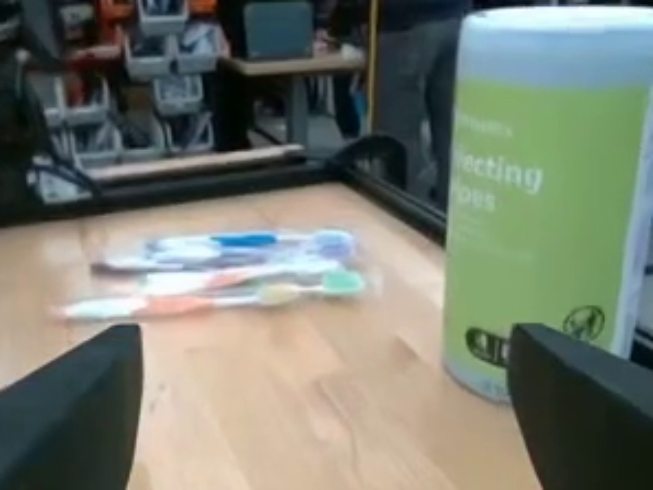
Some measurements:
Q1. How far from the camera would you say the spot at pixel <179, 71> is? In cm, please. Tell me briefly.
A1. Depth: 225.0 centimetres.

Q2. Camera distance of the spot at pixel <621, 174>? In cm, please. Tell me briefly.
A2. Estimated at 36.4 centimetres.

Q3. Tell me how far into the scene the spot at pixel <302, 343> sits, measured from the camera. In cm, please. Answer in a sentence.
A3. I'd estimate 48.9 centimetres.

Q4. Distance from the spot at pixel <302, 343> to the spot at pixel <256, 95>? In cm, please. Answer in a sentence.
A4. The distance is about 216.4 centimetres.

